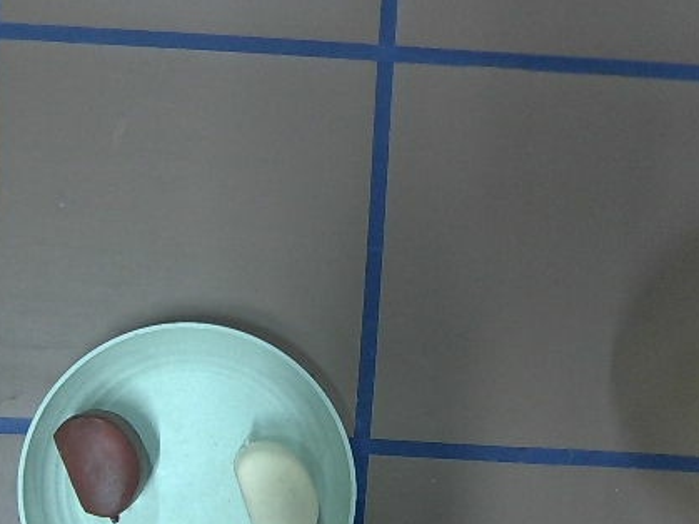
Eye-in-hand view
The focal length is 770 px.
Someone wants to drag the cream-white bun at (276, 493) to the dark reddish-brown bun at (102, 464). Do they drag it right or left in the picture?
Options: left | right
left
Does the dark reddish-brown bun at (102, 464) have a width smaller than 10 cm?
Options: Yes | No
Yes
